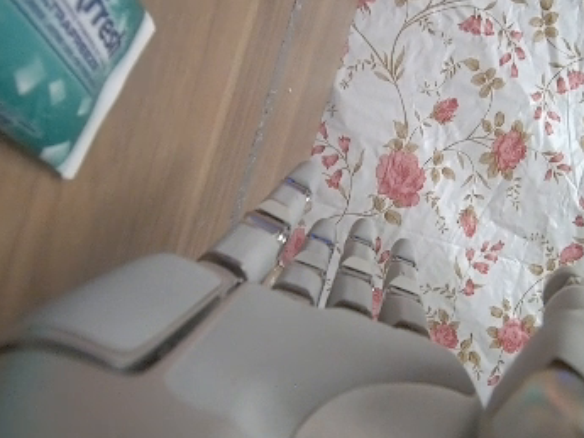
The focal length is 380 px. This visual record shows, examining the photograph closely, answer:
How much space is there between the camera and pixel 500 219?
1.801 ft

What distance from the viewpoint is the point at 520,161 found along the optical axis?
0.535 meters

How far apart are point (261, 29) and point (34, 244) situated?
0.178 meters

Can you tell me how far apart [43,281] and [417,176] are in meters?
0.502

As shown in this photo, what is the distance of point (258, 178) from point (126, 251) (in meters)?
0.174

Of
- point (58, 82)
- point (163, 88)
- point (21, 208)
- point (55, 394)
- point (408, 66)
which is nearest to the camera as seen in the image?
point (55, 394)

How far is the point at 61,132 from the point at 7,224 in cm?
3.0

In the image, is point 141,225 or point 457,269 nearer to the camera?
point 141,225

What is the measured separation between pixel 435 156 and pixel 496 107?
4.77 inches

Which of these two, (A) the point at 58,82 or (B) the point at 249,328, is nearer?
(B) the point at 249,328

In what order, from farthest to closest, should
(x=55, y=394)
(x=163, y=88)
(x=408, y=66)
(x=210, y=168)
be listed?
1. (x=408, y=66)
2. (x=210, y=168)
3. (x=163, y=88)
4. (x=55, y=394)

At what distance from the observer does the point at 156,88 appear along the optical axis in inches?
6.99

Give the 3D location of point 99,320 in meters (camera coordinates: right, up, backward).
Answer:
(-0.028, -0.014, -0.067)

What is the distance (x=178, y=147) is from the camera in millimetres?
211

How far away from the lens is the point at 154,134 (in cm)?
18.8

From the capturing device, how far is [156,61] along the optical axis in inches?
6.75

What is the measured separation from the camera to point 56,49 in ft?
0.361

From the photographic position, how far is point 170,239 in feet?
0.774

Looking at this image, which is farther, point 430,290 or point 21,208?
point 430,290

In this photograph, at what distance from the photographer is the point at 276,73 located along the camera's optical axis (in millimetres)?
311

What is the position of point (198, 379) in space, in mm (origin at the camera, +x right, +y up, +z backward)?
(-13, -23, -62)

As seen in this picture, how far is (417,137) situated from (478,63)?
0.471 ft

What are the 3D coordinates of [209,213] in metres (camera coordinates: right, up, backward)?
(-0.052, 0.003, -0.277)
